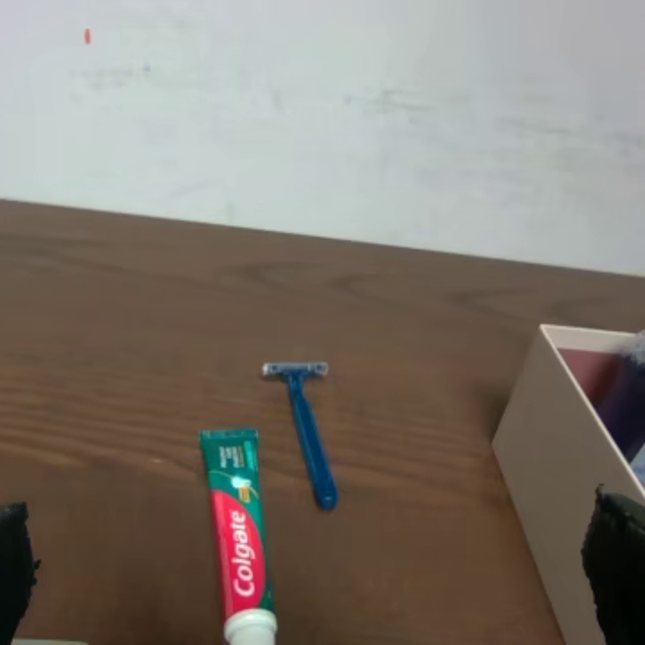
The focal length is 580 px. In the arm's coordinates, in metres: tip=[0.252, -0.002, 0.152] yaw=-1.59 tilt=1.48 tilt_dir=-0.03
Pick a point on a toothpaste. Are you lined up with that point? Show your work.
Toothpaste: at (228, 445)
Spot straight below the gripper: below the picture
Gap right in the picture ≈ -0.017 m
Gap up in the picture ≈ 0.180 m
Picture right, in the arm's axes = (cos(yaw), sin(yaw)) = (cos(-1.59), sin(-1.59)) = (-0.019, -1.000)
Picture up, in the arm's axes = (-sin(yaw), cos(yaw)) = (1.000, -0.019)
Move = gap right · picture right + gap up · picture up = -0.017 · (-0.019, -1.000) + 0.180 · (1.000, -0.019) = (0.180, 0.014) m
New position = tip + move = (0.252, -0.002) + (0.180, 0.014) = (0.432, 0.012) m
Length of the move = √(0.180² + 0.014²) = 0.181 m
Lined up (within 0.02 m)? 0.181 ≥ 0.02, so no
